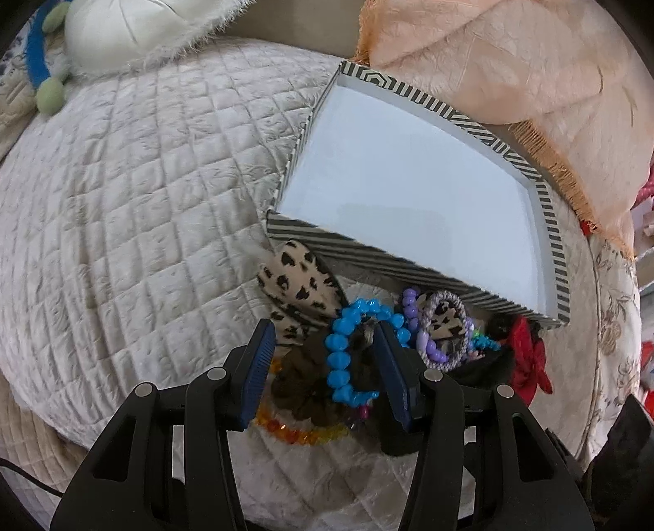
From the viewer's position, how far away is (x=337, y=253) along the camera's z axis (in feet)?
0.54

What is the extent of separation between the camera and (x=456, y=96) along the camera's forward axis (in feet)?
0.94

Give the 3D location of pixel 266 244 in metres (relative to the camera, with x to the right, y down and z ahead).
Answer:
(-0.041, -0.014, 0.169)

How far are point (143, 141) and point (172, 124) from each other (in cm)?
3.3

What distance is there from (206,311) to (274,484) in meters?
0.12

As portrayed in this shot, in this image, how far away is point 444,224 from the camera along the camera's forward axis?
0.697ft

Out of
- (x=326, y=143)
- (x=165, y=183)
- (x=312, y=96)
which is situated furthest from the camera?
(x=312, y=96)

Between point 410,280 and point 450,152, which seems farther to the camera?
point 450,152

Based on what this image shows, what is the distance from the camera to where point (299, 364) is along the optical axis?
0.371 feet

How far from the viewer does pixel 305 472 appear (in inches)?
4.80

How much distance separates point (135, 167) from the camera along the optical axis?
0.534 ft

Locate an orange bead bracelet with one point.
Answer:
(298, 434)

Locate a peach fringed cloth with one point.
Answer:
(513, 67)

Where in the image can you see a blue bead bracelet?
[341,348]

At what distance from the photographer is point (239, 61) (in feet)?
0.79

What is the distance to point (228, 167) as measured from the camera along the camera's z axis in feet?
0.60

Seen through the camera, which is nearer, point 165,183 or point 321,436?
point 321,436

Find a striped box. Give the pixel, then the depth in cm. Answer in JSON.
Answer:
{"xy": [368, 255], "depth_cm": 15.4}

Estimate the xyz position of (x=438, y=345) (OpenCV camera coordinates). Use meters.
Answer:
(0.077, 0.055, 0.158)

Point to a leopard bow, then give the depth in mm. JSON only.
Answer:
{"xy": [296, 277], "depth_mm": 133}

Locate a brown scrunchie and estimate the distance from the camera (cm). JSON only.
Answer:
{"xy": [310, 389], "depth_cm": 11.9}

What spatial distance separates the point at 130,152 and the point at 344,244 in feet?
0.70

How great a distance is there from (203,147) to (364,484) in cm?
29.3
